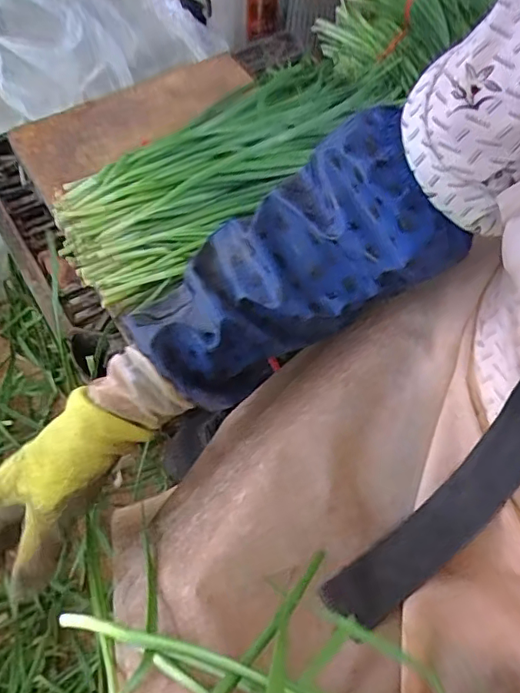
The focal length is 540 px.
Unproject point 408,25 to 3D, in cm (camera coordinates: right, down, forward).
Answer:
(20.2, -43.7, 73.3)

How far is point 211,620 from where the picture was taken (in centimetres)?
29.0

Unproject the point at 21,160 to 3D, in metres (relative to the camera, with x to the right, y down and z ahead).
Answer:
(-0.260, -0.203, 0.588)

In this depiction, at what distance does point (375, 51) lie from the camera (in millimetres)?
756

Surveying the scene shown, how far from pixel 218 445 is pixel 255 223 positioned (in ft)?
0.55

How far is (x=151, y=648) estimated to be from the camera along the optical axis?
282 mm

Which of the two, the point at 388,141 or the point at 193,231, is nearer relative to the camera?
the point at 388,141

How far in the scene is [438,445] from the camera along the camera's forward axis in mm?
314

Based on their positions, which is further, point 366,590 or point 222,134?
point 222,134

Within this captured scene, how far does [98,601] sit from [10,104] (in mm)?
658

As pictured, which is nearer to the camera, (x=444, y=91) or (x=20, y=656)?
(x=444, y=91)

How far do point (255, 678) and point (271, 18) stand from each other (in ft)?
2.89

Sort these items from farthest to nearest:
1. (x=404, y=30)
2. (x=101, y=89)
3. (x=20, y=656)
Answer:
(x=101, y=89)
(x=404, y=30)
(x=20, y=656)

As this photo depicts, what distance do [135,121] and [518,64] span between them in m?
0.49

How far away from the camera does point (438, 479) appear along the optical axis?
12.25 inches

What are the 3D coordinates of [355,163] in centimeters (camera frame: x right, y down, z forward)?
(5.3, -10.2, 30.0)

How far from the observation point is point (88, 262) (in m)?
0.48

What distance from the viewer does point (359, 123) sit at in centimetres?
30.8

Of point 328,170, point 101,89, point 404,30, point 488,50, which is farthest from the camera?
point 101,89

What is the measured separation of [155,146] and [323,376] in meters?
0.28

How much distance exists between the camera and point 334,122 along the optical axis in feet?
1.78

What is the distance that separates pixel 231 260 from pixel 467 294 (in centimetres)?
15.6

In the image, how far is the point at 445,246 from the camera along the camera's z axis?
1.001ft
